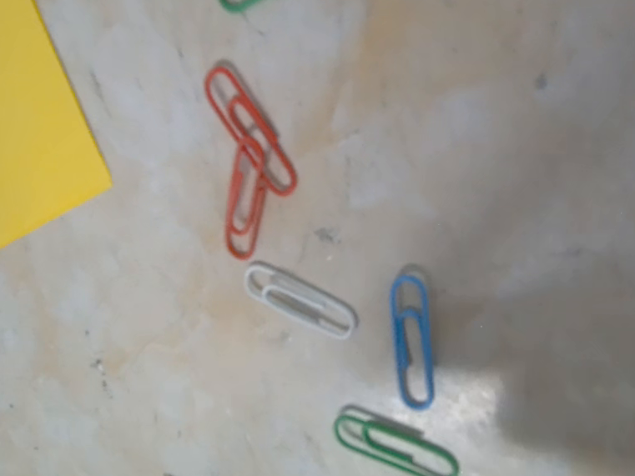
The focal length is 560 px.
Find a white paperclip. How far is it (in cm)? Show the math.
Pixel: (300, 299)
Edge pixels: (245, 271), (354, 329)
Apparent span = √((354 − 245)² + (329 − 271)²) = 123 px
Real span ≈ 2.8 cm
Depth = focal length × real span ÷ apparent span = 560 × 2.8 ÷ 123 = 12.7 cm
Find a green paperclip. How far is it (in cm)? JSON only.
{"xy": [395, 445], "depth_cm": 12.1}
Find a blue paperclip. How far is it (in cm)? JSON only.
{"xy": [413, 342], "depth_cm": 11.1}
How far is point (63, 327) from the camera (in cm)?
16.8
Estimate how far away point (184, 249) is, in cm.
13.4
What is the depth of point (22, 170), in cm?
15.5
